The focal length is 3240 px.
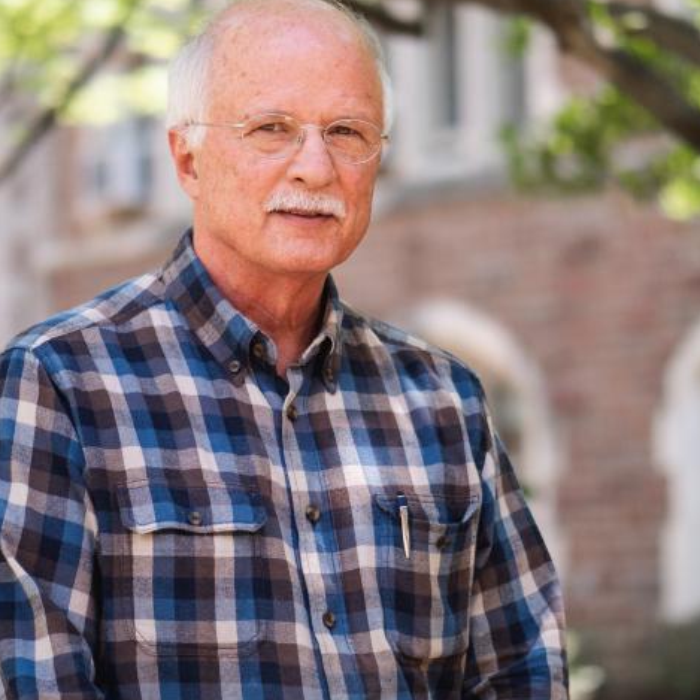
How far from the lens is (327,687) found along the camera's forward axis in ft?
13.3

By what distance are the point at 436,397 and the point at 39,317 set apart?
2494cm

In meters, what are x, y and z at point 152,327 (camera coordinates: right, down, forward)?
(-0.26, -0.03, 4.31)

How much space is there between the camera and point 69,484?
397cm

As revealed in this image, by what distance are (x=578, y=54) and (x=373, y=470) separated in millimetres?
4830

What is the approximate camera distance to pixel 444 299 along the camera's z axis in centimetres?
2476

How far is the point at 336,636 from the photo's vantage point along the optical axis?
4.10m

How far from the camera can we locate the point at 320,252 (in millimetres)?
4211

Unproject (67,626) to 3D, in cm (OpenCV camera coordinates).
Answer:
(-34, 33, 387)

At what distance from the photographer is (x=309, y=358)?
4.37 meters

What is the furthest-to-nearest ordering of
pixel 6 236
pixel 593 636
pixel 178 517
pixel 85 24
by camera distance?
pixel 6 236 > pixel 593 636 > pixel 85 24 > pixel 178 517

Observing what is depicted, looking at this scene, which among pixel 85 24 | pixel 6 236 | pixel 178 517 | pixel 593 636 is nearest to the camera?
pixel 178 517

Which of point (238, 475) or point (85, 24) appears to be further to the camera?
point (85, 24)

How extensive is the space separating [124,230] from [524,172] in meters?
16.0

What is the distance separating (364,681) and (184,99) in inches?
32.8

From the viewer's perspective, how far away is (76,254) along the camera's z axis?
2976 cm

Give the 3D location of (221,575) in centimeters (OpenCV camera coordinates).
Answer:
(-16, 28, 401)

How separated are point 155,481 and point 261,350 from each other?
1.14 feet

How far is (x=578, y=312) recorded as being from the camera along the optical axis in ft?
77.1

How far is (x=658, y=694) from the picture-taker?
70.7 feet

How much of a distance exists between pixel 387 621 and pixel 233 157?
635 millimetres

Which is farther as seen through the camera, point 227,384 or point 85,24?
point 85,24

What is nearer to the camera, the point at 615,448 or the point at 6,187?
the point at 615,448
